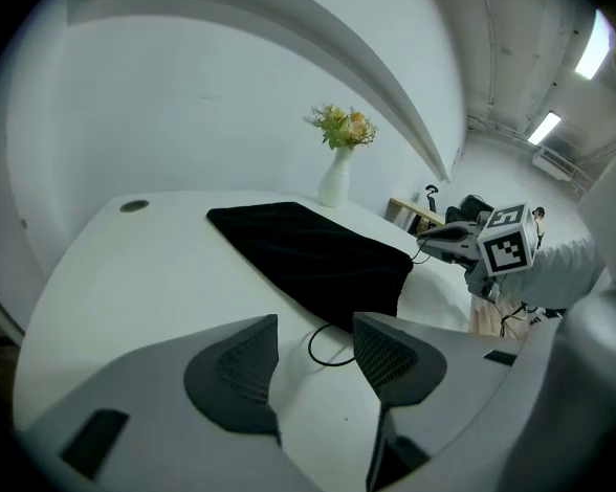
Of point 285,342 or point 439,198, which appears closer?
point 285,342

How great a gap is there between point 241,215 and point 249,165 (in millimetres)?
401

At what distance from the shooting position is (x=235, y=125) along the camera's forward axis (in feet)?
1.500

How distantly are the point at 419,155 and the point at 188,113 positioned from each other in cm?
213.3

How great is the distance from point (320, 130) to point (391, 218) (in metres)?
1.546

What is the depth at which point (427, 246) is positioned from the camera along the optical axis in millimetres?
237

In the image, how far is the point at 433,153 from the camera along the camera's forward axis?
5.036ft

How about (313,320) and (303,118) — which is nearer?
(313,320)

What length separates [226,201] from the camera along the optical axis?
35.9 centimetres

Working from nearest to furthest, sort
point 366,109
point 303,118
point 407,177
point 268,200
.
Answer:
point 268,200 < point 303,118 < point 366,109 < point 407,177

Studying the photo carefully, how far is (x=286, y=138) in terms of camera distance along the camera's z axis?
59.9 centimetres

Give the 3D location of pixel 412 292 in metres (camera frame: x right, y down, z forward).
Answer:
(0.165, 0.076, 0.219)

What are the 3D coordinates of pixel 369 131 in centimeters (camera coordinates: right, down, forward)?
(17.1, -32.3, 36.5)

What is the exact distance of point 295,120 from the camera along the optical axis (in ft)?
1.871

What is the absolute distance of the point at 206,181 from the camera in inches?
20.27

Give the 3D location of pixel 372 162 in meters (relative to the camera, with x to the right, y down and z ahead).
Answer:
(0.475, -0.617, 1.029)

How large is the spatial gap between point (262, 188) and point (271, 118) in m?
0.300

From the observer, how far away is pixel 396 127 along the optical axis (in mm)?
961

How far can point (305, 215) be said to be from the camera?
0.375m

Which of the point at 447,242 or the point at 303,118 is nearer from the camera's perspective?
the point at 447,242

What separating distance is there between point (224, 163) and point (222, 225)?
41.9 cm

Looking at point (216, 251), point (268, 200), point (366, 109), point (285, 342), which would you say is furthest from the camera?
point (366, 109)

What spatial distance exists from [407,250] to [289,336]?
1.159 ft
